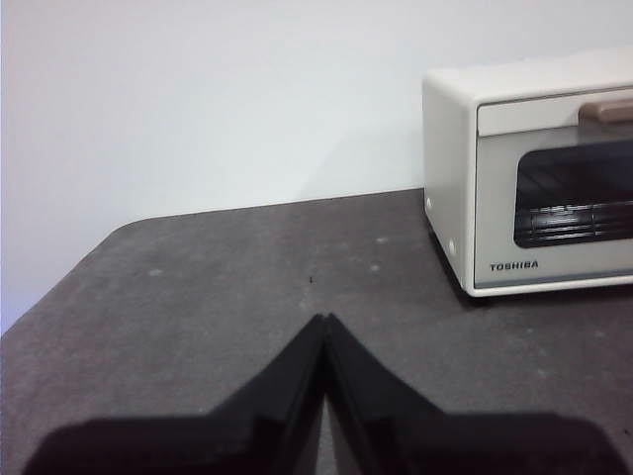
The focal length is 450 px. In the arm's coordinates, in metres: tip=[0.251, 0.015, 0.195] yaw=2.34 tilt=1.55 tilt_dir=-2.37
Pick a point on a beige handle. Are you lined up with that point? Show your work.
Beige handle: at (609, 111)
Spot straight below the gripper: below the image
Gap right in the image ≈ 0.204 m
Gap up in the image ≈ 0.226 m
Image right, in the arm's axes = (cos(yaw), sin(yaw)) = (cos(2.34), sin(2.34)) = (-0.696, 0.718)
Image up, in the arm's axes = (-sin(yaw), cos(yaw)) = (-0.718, -0.696)
Move = gap right × image right + gap up × image up = 0.204 × (-0.696, 0.718) + 0.226 × (-0.718, -0.696) = (-0.304, -0.011) m
New position = tip + move = (0.251, 0.015) + (-0.304, -0.011) = (-0.053, 0.004) m
Distance to move = √((-0.304)² + (-0.011)²) = 0.304 m
Lined up (within 0.02 m)? 0.304 ≥ 0.02, so no
